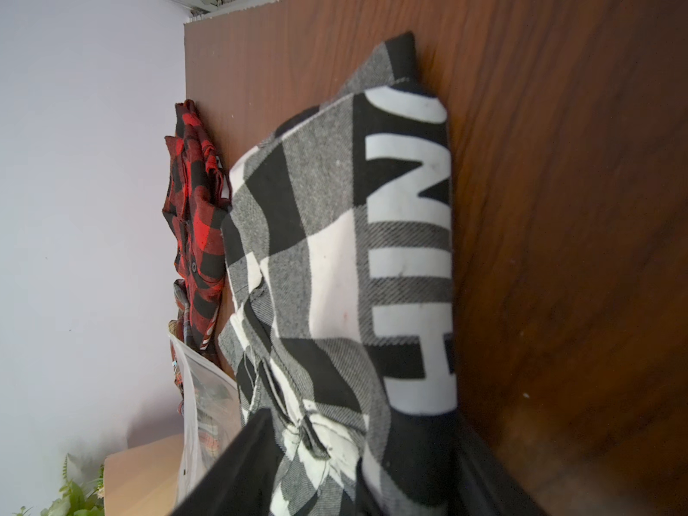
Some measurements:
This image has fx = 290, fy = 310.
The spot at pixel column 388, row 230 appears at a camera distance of 8.3 centimetres.
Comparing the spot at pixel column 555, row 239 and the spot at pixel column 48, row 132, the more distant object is the spot at pixel column 48, row 132.
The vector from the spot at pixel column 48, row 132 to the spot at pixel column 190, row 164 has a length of 25.5 centimetres.
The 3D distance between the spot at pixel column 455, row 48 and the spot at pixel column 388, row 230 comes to 6.6 centimetres.
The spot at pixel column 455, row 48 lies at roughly 10.0 centimetres from the camera.
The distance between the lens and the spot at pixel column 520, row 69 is 8.6 centimetres.
